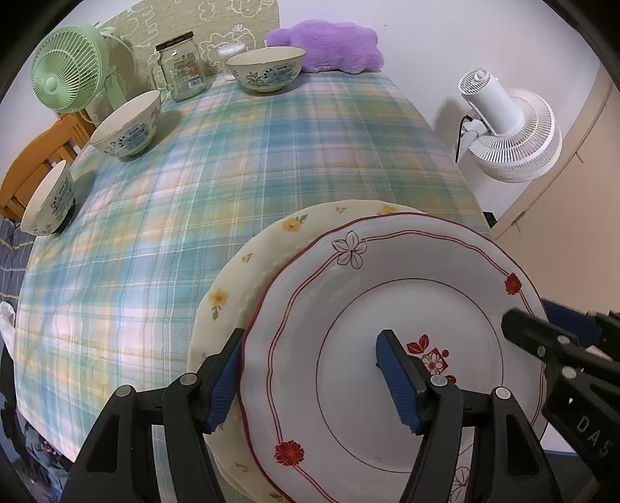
pixel (219, 403) distance from lens (mm) = 72
depth at pixel (445, 100) (mm) = 464
pixel (253, 150) depth beyond pixel (157, 221) (mm) = 37
distant one of pixel (280, 141), pixel (203, 331) = pixel (280, 141)
estimated depth of pixel (499, 361) (mm) = 104
